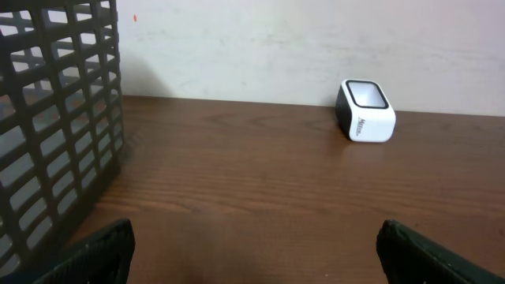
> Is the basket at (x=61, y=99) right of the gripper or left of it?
left
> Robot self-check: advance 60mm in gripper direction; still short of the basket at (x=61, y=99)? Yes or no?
yes
